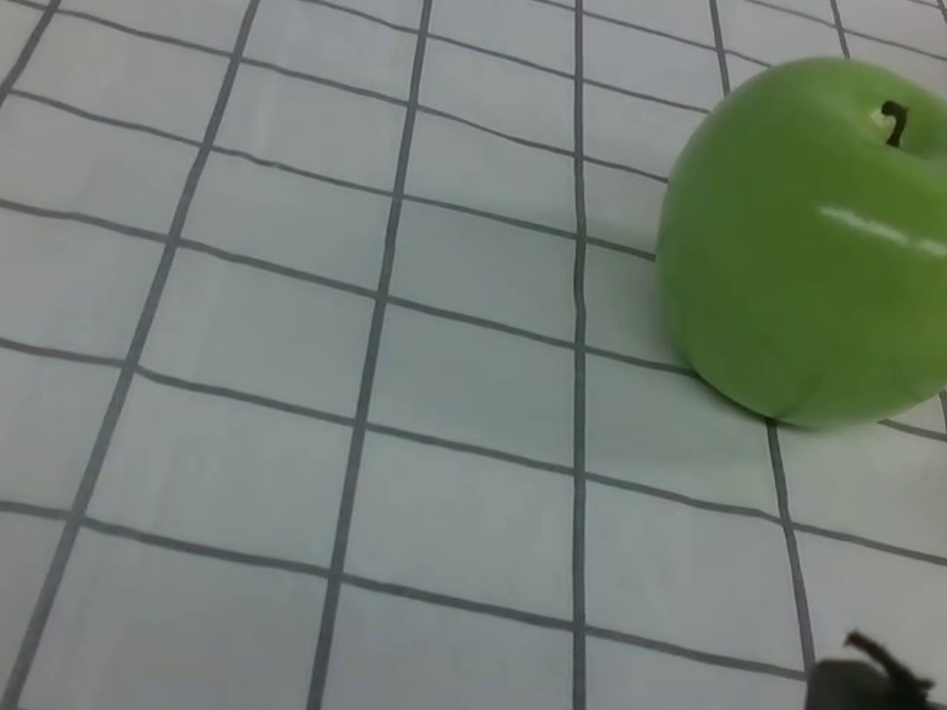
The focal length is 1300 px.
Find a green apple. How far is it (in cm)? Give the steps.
Pixel: (845, 249)
Edges: (756, 411), (919, 86)
Span in the image = sqrt((919 - 756)**2 + (411 - 86)**2) = 364 px
Physical span ~ 7.9 cm
Depth = focal length * physical span / span in the image = 1300 * 7.9 / 364 = 28.2 cm
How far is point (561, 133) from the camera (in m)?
0.367
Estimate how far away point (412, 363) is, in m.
0.289
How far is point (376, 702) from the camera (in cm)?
23.0
